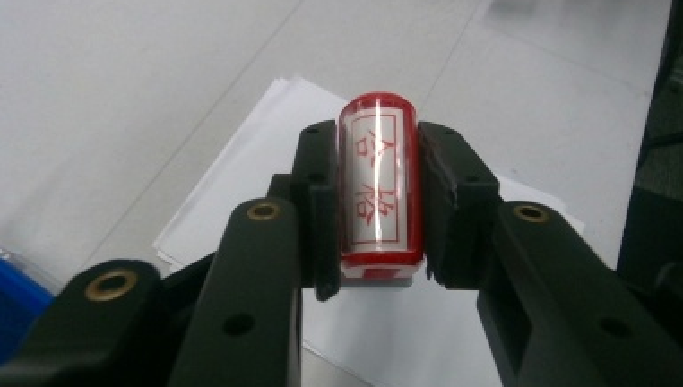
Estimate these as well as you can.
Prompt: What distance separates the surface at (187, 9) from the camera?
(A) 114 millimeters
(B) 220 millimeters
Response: (B)

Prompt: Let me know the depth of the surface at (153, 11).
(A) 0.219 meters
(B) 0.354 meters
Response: (A)

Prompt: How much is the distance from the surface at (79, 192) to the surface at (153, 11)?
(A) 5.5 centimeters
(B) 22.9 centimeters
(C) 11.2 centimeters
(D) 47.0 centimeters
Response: (C)

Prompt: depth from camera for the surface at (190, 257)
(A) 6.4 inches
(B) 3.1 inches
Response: (A)

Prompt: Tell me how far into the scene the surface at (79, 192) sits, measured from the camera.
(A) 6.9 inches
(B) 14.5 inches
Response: (A)

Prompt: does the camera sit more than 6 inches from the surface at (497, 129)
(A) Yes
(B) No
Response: (A)

